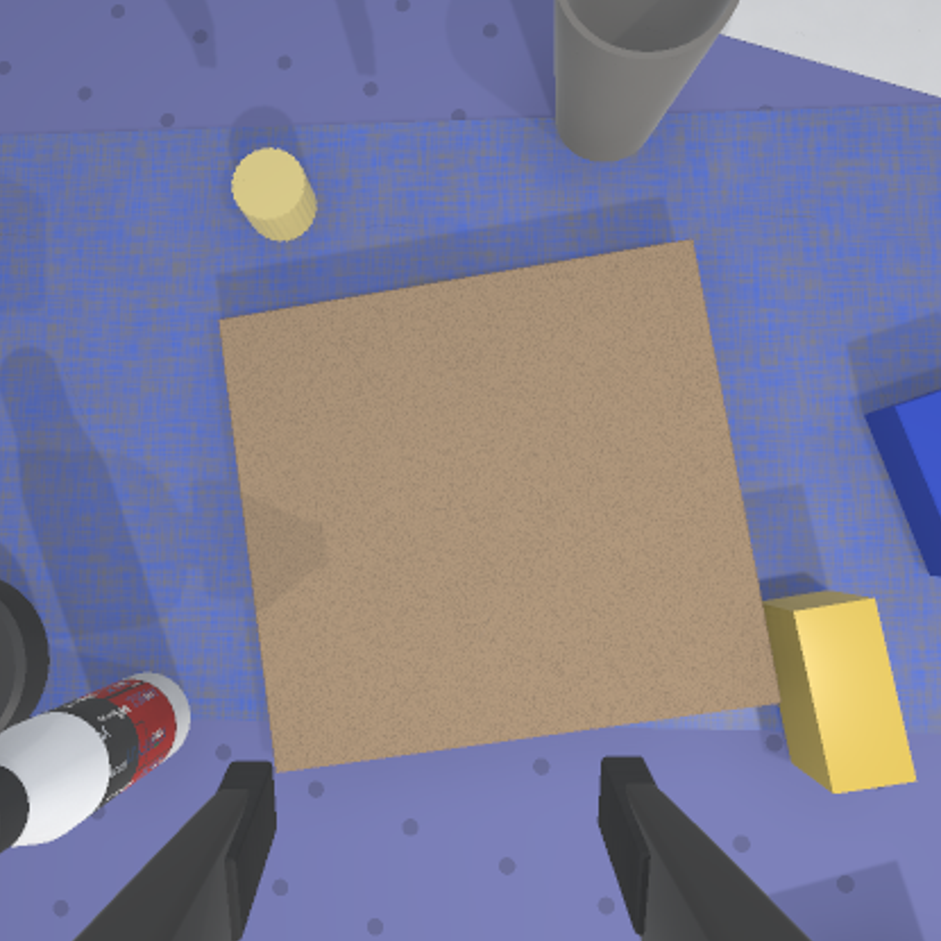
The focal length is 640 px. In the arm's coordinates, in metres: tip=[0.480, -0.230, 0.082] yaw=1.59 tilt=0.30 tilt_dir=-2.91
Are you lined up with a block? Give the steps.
Block: pixel (837, 690)
Where the gripper would land: (460, 642)
Gap right in the picture ≈ 0.159 m
Gap up in the picture ≈ -0.017 m
Picture right, in the arm's axes = (cos(yaw), sin(yaw)) = (cos(1.59), sin(1.59)) = (-0.019, 1.000)
Picture up, in the arm's axes = (-sin(yaw), cos(yaw)) = (-1.000, -0.019)
Move = gap right × picture right + gap up × picture up = 0.159 × (-0.019, 1.000) + (-0.017) × (-1.000, -0.019) = (0.014, 0.159) m
New position = tip + move = (0.480, -0.230) + (0.014, 0.159) = (0.494, -0.071) m
Distance to move = √(0.014² + 0.159²) = 0.160 m
Lined up (within 0.02 m)? 0.160 ≥ 0.02, so no
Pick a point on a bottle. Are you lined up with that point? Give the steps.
Bottle: pixel (48, 774)
Where the gripper would land: (460, 642)
Gap right in the picture ≈ -0.143 m
Gap up in the picture ≈ -0.033 m
Picture right, in the arm's axes = (cos(yaw), sin(yaw)) = (cos(1.59), sin(1.59)) = (-0.019, 1.000)
Picture up, in the arm's axes = (-sin(yaw), cos(yaw)) = (-1.000, -0.019)
Move = gap right × picture right + gap up × picture up = -0.143 × (-0.019, 1.000) + (-0.033) × (-1.000, -0.019) = (0.036, -0.142) m
New position = tip + move = (0.480, -0.230) + (0.036, -0.142) = (0.516, -0.372) m
Distance to move = √(0.036² + (-0.142)²) = 0.146 m
Lined up (within 0.02 m)? 0.146 ≥ 0.02, so no
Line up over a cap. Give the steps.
Cap: pixel (275, 193)
Where the gripper would land: (460, 642)
Gap right in the picture ≈ -0.088 m
Gap up in the picture ≈ 0.215 m
Picture right, in the arm's axes = (cos(yaw), sin(yaw)) = (cos(1.59), sin(1.59)) = (-0.019, 1.000)
Picture up, in the arm's axes = (-sin(yaw), cos(yaw)) = (-1.000, -0.019)
Move = gap right × picture right + gap up × picture up = -0.088 × (-0.019, 1.000) + 0.215 × (-1.000, -0.019) = (-0.213, -0.092) m
New position = tip + move = (0.480, -0.230) + (-0.213, -0.092) = (0.267, -0.322) m
Distance to move = √((-0.213)² + (-0.092)²) = 0.232 m
Already lined up (within 0.02 m)? 0.232 ≥ 0.02, so no
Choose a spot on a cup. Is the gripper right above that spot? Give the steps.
Cup: pixel (638, 14)
Where the gripper would land: (460, 642)
Gap right in the picture ≈ 0.086 m
Gap up in the picture ≈ 0.288 m
Picture right, in the arm's axes = (cos(yaw), sin(yaw)) = (cos(1.59), sin(1.59)) = (-0.019, 1.000)
Picture up, in the arm's axes = (-sin(yaw), cos(yaw)) = (-1.000, -0.019)
Move = gap right × picture right + gap up × picture up = 0.086 × (-0.019, 1.000) + 0.288 × (-1.000, -0.019) = (-0.290, 0.081) m
New position = tip + move = (0.480, -0.230) + (-0.290, 0.081) = (0.190, -0.149) m
Distance to move = √((-0.290)² + 0.081²) = 0.301 m
Lined up (within 0.02 m)? 0.301 ≥ 0.02, so no
